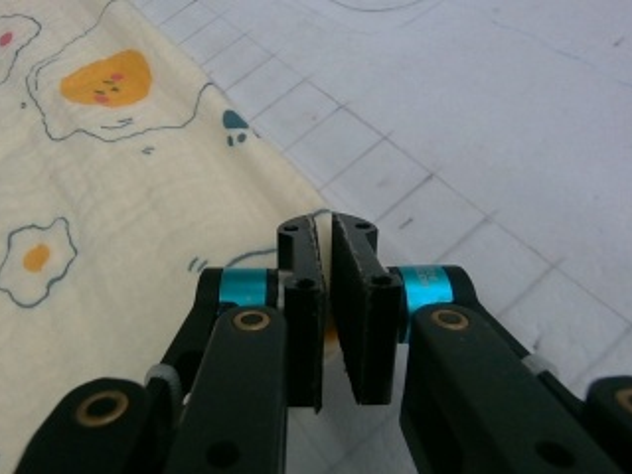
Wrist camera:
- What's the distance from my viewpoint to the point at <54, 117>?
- Around 17 cm.
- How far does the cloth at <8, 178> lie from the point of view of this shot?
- Around 15 cm.
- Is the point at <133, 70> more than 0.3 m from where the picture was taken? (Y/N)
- N.
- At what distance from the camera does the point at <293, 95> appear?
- Around 15 cm.
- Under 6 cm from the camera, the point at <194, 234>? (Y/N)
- N.
